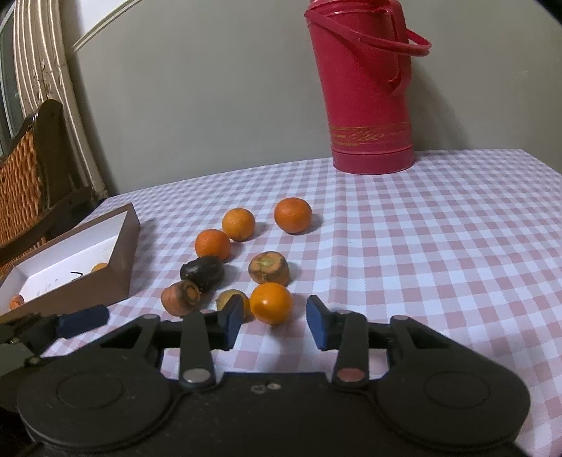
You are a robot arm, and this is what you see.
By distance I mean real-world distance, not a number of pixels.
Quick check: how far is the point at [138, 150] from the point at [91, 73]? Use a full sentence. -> The segment joining the point at [138, 150] and the point at [91, 73] has a length of 0.325 m.
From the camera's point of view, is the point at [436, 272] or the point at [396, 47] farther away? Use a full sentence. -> Checking the point at [396, 47] against the point at [436, 272], the farther from the camera turns out to be the point at [396, 47].
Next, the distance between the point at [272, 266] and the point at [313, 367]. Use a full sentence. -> The vector from the point at [272, 266] to the point at [313, 367] has a length of 0.091 m.
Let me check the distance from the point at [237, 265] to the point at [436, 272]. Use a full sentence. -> Measured point to point, the point at [237, 265] and the point at [436, 272] are 0.190 m apart.
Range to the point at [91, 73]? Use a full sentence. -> Relative to the camera, the point at [91, 73] sits at a depth of 0.530 m.
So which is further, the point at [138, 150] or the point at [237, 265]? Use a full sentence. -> Of the point at [138, 150] and the point at [237, 265], the one sitting further away is the point at [138, 150].
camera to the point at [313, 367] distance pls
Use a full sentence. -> From where the picture was taken, the point at [313, 367] is about 0.151 m away.
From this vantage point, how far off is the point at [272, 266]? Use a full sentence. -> Measured from the camera, the point at [272, 266] is 0.216 m away.
